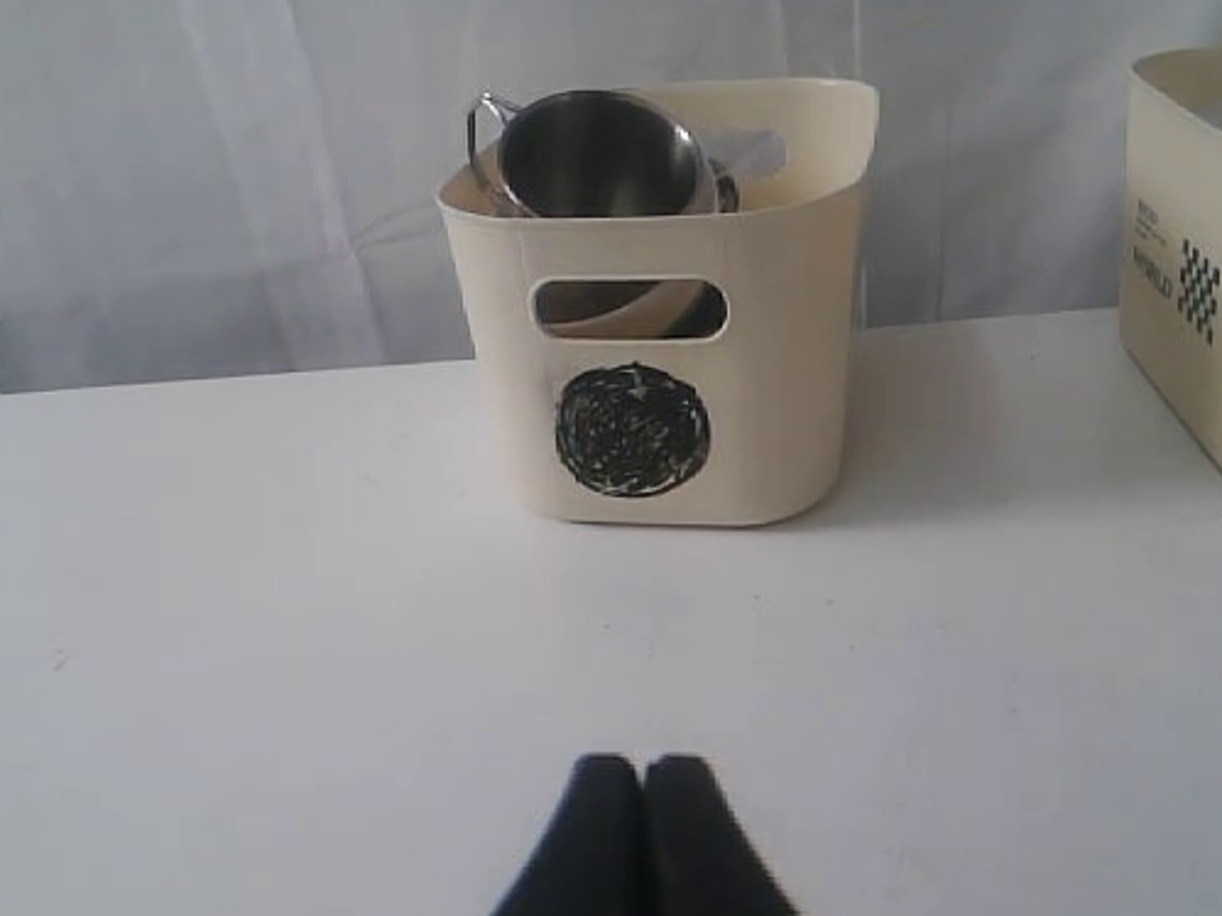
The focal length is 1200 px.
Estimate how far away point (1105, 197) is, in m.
0.743
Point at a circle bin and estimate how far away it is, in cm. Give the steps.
Position in the image: (713, 429)
Opposite edges: (463, 294), (850, 304)
Span in the image = √((850 - 463)² + (304 - 294)²) = 387 px
Physical span ≈ 15.6 cm
Depth = focal length · physical span / span in the image = 1200 · 15.6 / 387 = 48.4 cm
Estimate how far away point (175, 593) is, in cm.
52.5
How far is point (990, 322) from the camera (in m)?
0.704
